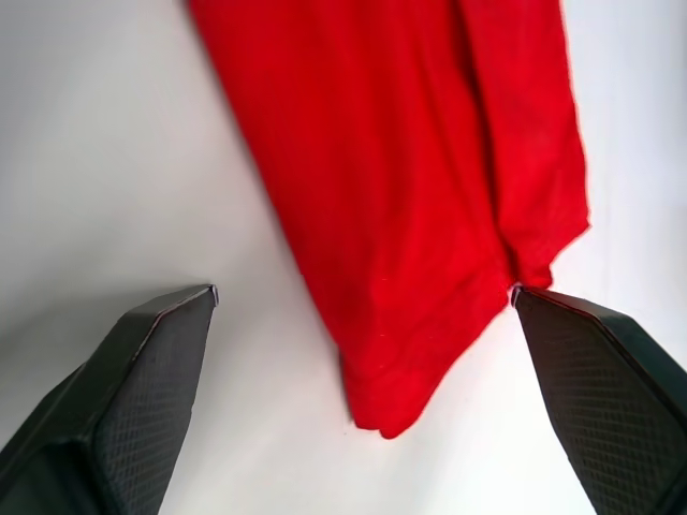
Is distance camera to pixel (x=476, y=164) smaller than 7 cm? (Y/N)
N.
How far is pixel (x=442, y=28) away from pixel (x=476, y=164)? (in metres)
Roughly 0.049 m.
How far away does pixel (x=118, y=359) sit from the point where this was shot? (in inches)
2.4 in, roughly.
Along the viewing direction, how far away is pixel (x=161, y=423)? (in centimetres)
7.1 cm from the camera.
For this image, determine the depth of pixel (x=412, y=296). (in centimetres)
About 13.0 cm from the camera.
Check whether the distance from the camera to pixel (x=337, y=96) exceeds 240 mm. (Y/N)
N.
